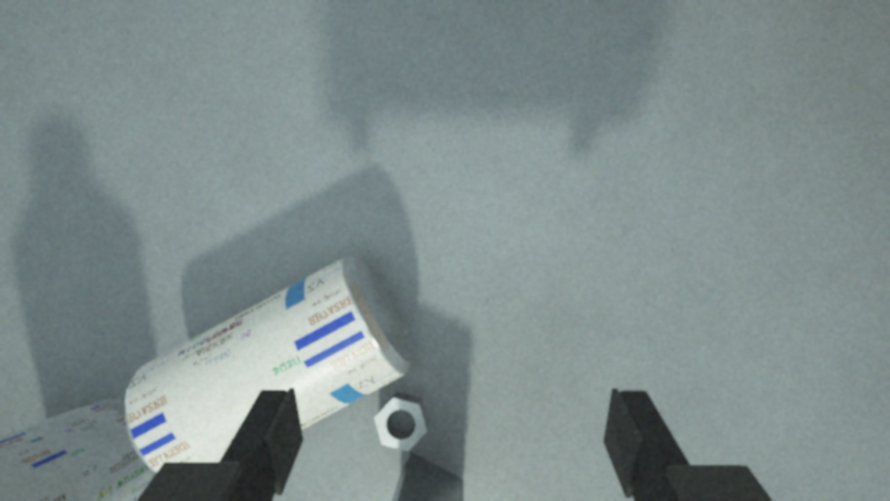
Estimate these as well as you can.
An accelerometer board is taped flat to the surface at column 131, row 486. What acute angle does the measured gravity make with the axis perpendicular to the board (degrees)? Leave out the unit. 90
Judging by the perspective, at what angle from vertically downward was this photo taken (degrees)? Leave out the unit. 4
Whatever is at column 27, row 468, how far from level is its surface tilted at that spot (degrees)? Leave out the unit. 90
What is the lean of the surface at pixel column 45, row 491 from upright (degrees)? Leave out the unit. 0
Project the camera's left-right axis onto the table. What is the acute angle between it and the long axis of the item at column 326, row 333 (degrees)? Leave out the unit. 28
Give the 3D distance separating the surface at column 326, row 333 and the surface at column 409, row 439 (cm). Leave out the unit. 8.8
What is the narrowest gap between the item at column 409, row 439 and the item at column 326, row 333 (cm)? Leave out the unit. 1.5
